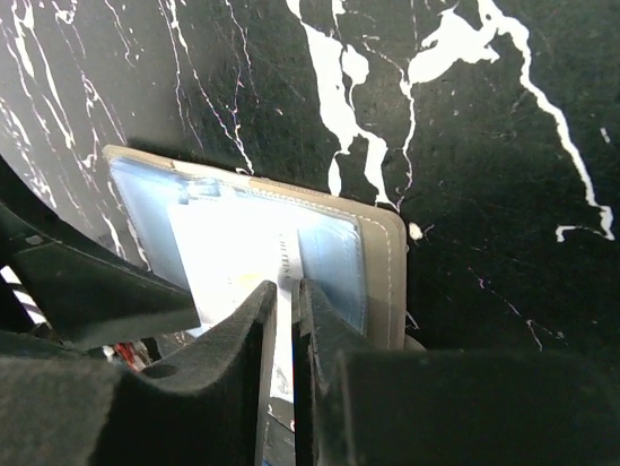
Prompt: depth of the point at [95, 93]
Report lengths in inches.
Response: 8.0

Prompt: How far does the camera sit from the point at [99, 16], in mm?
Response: 170

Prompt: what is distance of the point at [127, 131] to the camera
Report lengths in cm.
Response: 20.1

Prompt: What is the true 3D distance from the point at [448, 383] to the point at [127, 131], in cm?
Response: 20.1

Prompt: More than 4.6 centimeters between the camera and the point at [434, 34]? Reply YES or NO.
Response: YES

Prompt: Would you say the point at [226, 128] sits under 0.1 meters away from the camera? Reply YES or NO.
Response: NO

